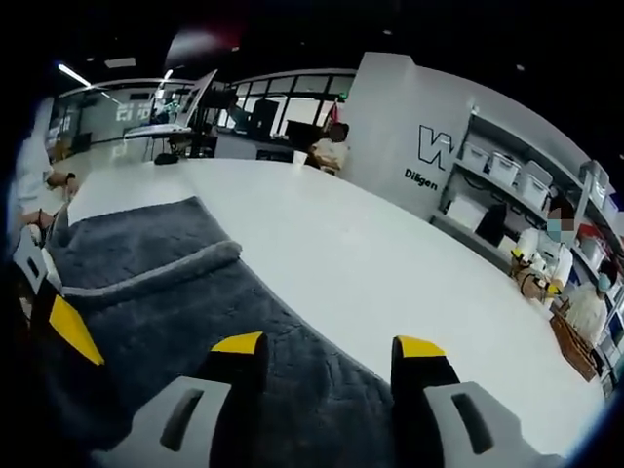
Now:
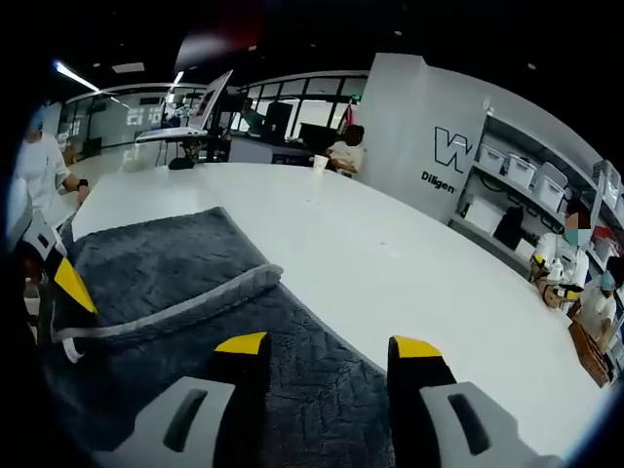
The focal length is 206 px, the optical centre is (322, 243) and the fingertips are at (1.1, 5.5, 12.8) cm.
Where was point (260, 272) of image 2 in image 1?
[221, 246]
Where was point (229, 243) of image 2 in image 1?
[200, 226]
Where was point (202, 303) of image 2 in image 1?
[170, 270]
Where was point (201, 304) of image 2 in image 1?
[170, 270]
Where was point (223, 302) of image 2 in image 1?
[188, 270]
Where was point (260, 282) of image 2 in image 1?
[221, 255]
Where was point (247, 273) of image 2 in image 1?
[210, 247]
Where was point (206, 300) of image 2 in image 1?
[174, 268]
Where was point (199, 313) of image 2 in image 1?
[168, 278]
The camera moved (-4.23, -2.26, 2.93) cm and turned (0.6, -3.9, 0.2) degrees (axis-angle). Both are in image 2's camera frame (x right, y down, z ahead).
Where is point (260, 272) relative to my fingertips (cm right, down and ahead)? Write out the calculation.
In image 1: (221, 246)
Lens distortion: small
With the camera's turn undone = (221, 246) rotated by (-0.6, 3.9, -0.2) degrees = (238, 248)
Parallax in y = 248 - 272 = -24 px
Pixels from centre = 248 - 243 = 5 px
Depth = (focal length × move down - pixels from centre × move ahead) / parallax = (206 × (-2.26) - 5 × 2.93) / (-24) = (-465.56 - 14.65) / (-24) = -480.21 / (-24) = 20.0 cm
Right of the camera ≈ -6.3 cm
Down from the camera ≈ 2.9 cm
From the fingertips = (right, down, depth) - fingertips = (-6.3, 2.9, 20.0) - (1.1, 5.5, 12.8) = (-7.4, -2.6, 7.2) cm
Between the fingers? no
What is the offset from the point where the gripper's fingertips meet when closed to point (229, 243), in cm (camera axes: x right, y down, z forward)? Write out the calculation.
In image 1: (200, 226)
Lens distortion: too large to triangulate
Depth by eye ≈ 26.2 cm
Right of the camera ≈ -12.8 cm
Down from the camera ≈ 0.0 cm
From the fingertips = (right, down, depth) - fingertips = (-12.8, 0.0, 26.2) - (1.1, 5.5, 12.8) = (-13.9, -5.5, 13.4) cm
Between the fingers? no
